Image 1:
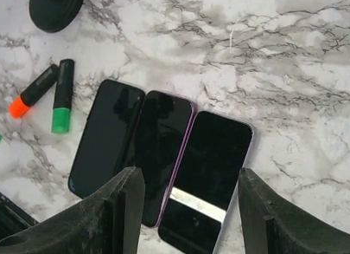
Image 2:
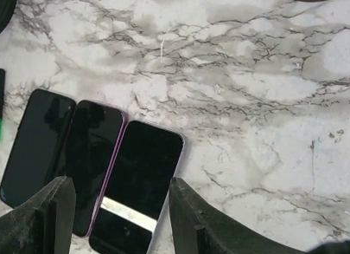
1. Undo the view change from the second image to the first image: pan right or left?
right
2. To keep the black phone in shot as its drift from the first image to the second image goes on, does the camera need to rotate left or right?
left
